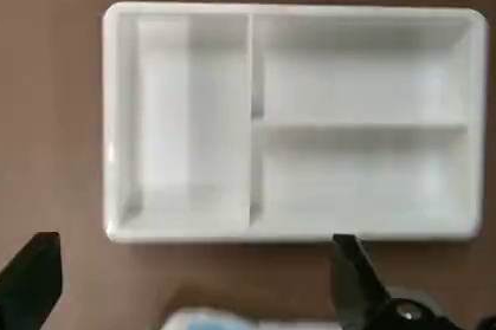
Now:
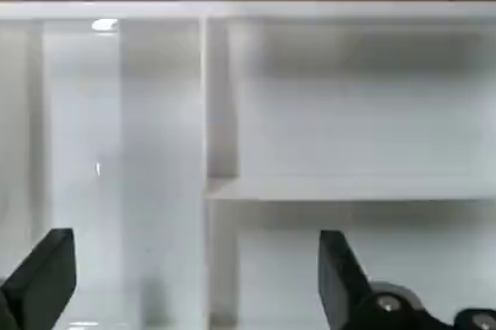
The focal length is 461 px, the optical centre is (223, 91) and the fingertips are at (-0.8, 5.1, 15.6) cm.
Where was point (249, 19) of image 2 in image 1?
[280, 16]
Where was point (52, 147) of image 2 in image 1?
[145, 96]
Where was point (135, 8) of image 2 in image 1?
[210, 7]
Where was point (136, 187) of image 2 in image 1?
[201, 121]
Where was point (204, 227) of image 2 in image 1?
[251, 145]
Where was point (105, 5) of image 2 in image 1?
[191, 5]
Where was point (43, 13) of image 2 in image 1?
[151, 9]
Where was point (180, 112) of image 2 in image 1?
[230, 74]
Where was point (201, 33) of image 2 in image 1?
[249, 24]
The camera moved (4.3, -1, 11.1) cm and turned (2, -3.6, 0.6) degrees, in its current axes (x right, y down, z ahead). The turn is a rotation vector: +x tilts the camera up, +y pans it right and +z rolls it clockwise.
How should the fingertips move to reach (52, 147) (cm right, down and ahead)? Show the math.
In image 1: (145, 96)
Lens distortion: small
Corrected for the turn = (145, 96) rotated by (-2, 3.6, -0.6) degrees = (175, 113)
Shift in x = 175 - 52 = 123 px
Pixels from centre = 175 - 223 = -48 px
Depth = (focal length * move right - pixels from centre * move ahead) / shift = (461 * 4.3 - (-48) * 11.1) / 123 = (1982.3 - (-532.8)) / 123 = 2515.1 / 123 = 20.4 cm
Right of the camera = (x - centre x) * depth / focal length = (52 - 223) * 20.4 / 461 = -7.6 cm
Down from the camera = (y - centre y) * depth / focal length = (147 - 91) * 20.4 / 461 = 2.5 cm
Offset = (right, down, depth) - fingertips = (-7.6, 2.5, 20.4) - (-0.8, 5.1, 15.6) = (-6.8, -2.6, 4.8) cm
Between the fingers? no
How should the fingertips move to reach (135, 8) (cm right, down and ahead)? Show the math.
In image 1: (210, 7)
Lens distortion: small
Corrected for the turn = (210, 7) rotated by (-2, 3.6, -0.6) degrees = (238, 24)
Shift in x = 238 - 135 = 103 px
Pixels from centre = 238 - 223 = 15 px
Depth = (focal length * move right - pixels from centre * move ahead) / shift = (461 * 4.3 - 15 * 11.1) / 103 = (1982.3 - 166.5) / 103 = 1815.8 / 103 = 17.6 cm
Right of the camera = (x - centre x) * depth / focal length = (135 - 223) * 17.6 / 461 = -3.4 cm
Down from the camera = (y - centre y) * depth / focal length = (8 - 91) * 17.6 / 461 = -3.2 cm
Offset = (right, down, depth) - fingertips = (-3.4, -3.2, 17.6) - (-0.8, 5.1, 15.6) = (-2.6, -8.3, 2.0) cm
Between the fingers? no
